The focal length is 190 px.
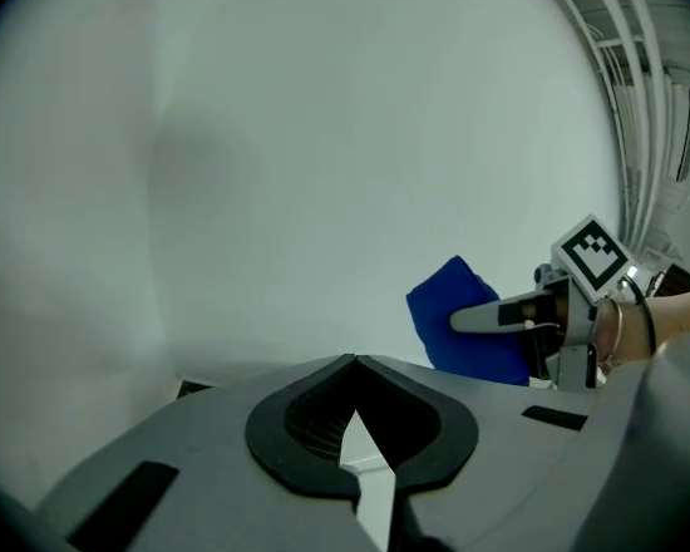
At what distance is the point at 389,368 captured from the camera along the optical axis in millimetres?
92

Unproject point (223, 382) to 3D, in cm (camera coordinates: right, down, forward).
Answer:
(-46.0, 41.0, 61.0)

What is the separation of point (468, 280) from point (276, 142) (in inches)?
16.32

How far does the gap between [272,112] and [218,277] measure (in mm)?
401

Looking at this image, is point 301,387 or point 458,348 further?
point 458,348

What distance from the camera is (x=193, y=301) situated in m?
0.442

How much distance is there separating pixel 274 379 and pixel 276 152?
406 millimetres

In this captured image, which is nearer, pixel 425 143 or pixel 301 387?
pixel 301 387

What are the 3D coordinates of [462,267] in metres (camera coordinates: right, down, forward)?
(0.139, -0.008, 0.202)

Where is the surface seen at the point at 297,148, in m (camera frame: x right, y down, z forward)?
(-0.099, -0.262, 0.338)

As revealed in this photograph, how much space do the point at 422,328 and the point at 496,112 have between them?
2.149 feet

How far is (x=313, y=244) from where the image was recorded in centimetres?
45.1

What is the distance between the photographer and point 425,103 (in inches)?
12.72

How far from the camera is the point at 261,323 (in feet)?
1.721

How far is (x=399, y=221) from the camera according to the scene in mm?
472

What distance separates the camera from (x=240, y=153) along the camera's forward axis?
315 mm

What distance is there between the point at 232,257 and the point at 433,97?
2.049ft

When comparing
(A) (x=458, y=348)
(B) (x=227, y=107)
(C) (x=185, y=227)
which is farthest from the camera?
(C) (x=185, y=227)

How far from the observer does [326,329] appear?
0.591 m

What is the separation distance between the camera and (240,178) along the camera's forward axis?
1.119ft

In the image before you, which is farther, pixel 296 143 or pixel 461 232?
pixel 461 232

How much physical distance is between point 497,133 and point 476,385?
0.694m

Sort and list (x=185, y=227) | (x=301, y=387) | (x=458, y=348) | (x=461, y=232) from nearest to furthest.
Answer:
(x=301, y=387)
(x=458, y=348)
(x=185, y=227)
(x=461, y=232)
